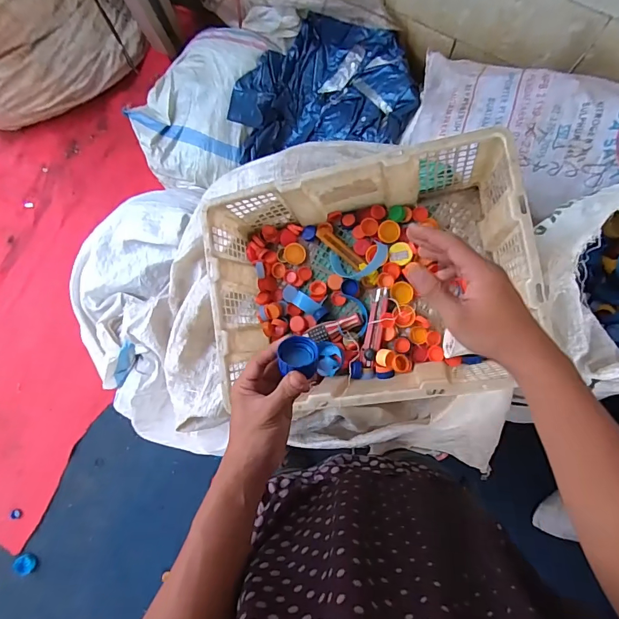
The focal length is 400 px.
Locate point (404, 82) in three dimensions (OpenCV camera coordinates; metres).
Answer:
(0.261, -0.625, 1.108)

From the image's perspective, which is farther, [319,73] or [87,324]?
[319,73]

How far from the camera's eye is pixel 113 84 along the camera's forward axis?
156.5 centimetres

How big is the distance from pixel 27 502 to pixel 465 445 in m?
1.47

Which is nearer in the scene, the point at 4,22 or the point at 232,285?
the point at 232,285

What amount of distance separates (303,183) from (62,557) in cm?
159.4

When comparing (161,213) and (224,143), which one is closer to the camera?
(161,213)

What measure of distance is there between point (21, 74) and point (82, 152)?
31.8 centimetres

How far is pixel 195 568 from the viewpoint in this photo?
1.206 ft

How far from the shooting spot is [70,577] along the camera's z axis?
4.690 feet

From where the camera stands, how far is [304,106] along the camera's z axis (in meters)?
1.27

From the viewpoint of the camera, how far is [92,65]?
1.47 m

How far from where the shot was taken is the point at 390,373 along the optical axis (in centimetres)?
70.9

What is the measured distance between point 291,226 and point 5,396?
1334mm

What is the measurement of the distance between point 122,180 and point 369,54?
1.11 m

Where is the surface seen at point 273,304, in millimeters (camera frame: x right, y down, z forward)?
(-69, -10, 770)

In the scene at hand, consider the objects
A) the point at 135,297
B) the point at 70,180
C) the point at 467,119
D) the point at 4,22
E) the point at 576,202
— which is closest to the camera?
the point at 576,202

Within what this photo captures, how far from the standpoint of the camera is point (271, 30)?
4.106 feet

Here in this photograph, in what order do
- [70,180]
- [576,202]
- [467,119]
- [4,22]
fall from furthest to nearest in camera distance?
1. [70,180]
2. [4,22]
3. [467,119]
4. [576,202]

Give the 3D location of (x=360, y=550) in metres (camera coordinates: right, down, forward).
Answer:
(0.043, 0.201, 0.335)

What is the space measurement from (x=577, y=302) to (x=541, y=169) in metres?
0.34

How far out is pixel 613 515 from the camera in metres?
0.32

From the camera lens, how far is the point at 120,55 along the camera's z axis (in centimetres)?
150.5
